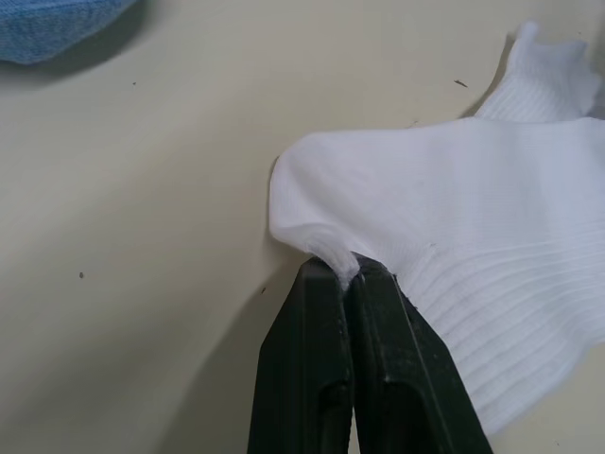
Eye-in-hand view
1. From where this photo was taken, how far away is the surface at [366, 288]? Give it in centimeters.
About 7.3 centimeters
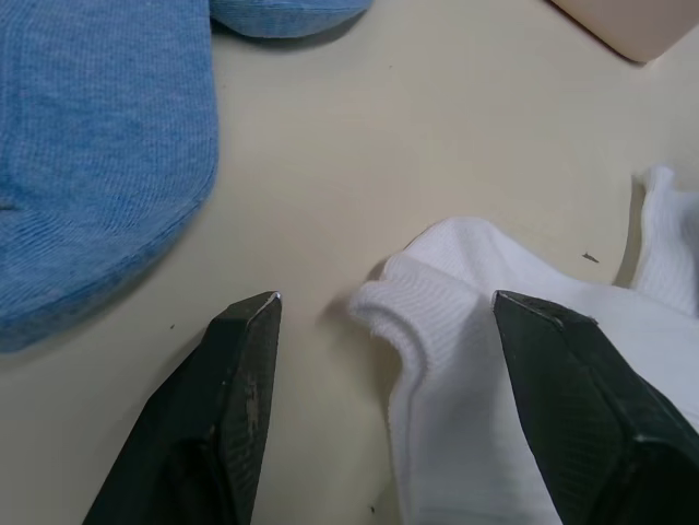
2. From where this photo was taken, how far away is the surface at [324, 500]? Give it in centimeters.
About 9.4 centimeters
